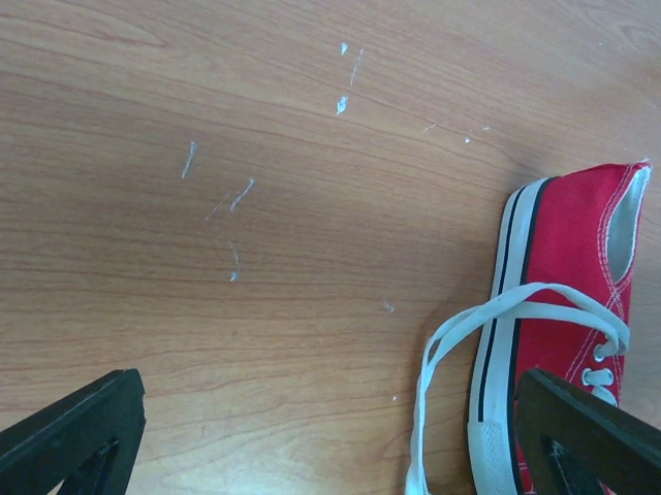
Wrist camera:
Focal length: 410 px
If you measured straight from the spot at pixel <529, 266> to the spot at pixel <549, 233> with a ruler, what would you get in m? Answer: roughly 0.023 meters
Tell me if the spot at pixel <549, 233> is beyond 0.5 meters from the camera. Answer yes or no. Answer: no
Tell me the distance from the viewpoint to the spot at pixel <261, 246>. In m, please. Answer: I'd estimate 0.202 meters.
